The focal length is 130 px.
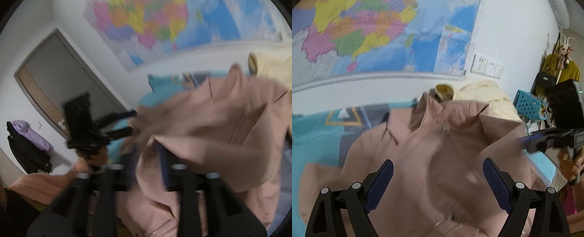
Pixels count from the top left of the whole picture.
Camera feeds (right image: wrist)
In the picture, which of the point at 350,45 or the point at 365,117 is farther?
the point at 365,117

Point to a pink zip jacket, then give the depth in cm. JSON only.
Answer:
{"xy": [437, 145], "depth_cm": 31.4}

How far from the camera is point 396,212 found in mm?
155

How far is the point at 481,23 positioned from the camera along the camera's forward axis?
39.4cm

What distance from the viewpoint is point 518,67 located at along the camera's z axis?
2.125ft

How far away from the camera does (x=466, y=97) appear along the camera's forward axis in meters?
0.42

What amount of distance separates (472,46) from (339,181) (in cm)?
58.4

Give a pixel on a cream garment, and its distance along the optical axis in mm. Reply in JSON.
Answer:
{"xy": [486, 94], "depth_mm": 473}

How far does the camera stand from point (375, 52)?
30.3 centimetres

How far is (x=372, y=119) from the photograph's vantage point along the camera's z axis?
0.38 metres

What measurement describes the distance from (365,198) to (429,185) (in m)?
0.18

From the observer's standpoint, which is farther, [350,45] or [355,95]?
[355,95]

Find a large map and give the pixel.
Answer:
(366, 27)

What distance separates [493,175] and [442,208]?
15.0 centimetres

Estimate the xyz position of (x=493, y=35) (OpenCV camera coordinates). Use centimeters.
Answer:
(25.2, -38.3, 45.1)

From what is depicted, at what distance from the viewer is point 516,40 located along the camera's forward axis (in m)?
0.53

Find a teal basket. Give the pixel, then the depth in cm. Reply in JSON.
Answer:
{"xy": [528, 104], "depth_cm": 76.4}

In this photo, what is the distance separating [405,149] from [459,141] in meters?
0.15

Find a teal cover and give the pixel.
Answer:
(315, 133)

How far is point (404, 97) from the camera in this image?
42.7 centimetres

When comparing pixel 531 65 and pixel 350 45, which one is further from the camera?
pixel 531 65

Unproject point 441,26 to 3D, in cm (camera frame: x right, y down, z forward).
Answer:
(1.5, -31.4, 34.6)
